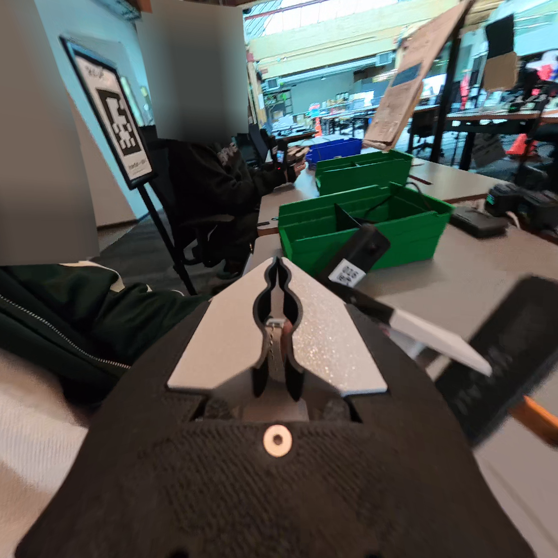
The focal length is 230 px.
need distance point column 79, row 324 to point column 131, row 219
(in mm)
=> 4212 mm.
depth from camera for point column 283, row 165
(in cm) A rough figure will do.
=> 99 cm.
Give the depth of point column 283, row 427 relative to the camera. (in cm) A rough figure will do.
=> 5 cm.
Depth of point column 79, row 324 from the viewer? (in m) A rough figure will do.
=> 0.28 m.
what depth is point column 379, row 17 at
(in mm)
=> 4649 mm.
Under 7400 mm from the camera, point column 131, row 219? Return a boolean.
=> True
